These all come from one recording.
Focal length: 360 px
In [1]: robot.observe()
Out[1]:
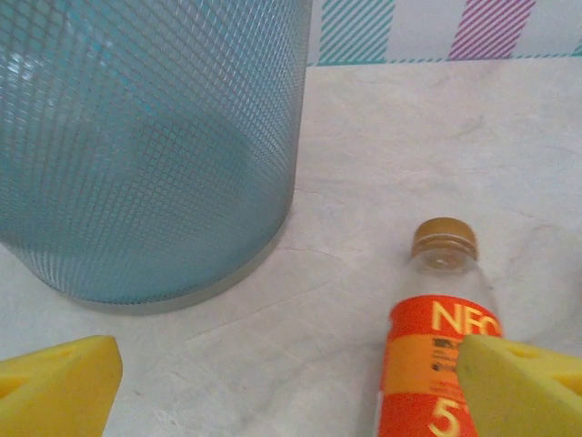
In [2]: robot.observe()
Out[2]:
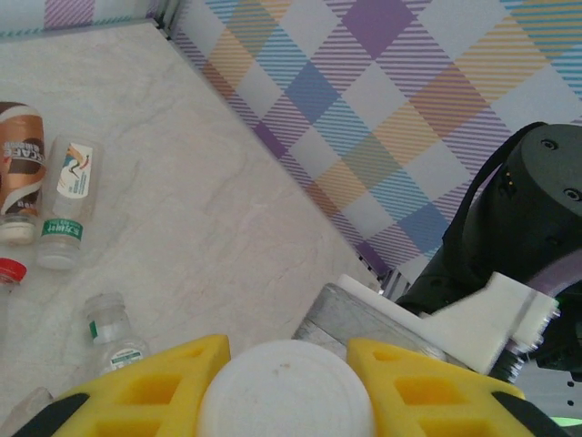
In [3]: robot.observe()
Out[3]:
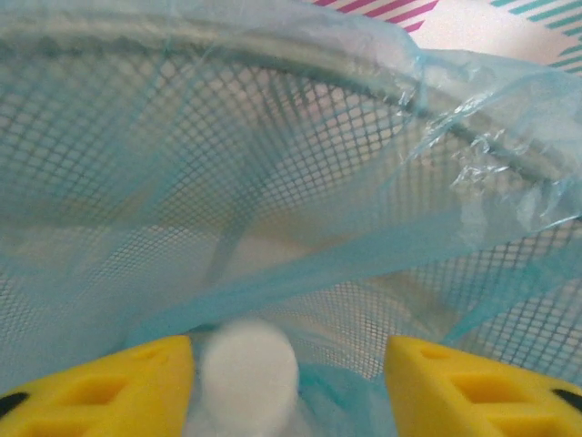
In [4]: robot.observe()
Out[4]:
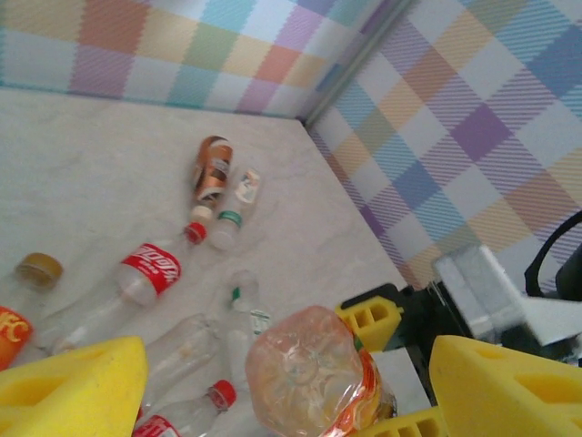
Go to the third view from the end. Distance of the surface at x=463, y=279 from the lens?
I'd say 18.6 cm.
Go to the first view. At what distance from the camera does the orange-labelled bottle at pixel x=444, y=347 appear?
The orange-labelled bottle at pixel x=444, y=347 sits about 15.9 cm away.
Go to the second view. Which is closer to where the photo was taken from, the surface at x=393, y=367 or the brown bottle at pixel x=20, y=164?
That would be the surface at x=393, y=367.
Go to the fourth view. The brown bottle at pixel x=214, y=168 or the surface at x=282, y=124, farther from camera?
That's the surface at x=282, y=124.
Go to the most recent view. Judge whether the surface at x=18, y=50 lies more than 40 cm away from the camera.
yes
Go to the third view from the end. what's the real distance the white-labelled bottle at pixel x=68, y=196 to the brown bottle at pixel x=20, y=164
Estimated: 6.1 cm.
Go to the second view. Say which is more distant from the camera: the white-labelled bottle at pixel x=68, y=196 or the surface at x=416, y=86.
I think the surface at x=416, y=86.
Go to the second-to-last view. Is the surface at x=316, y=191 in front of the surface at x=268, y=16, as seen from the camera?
no
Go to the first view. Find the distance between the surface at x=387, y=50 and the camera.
It's 46.5 cm away.
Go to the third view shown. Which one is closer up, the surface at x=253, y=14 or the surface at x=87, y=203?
That would be the surface at x=253, y=14.
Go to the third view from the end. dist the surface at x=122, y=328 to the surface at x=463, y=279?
~35.5 cm
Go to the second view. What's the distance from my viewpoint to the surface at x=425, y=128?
About 61.5 cm.
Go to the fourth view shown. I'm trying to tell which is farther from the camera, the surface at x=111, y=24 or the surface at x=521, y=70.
The surface at x=521, y=70 is more distant.
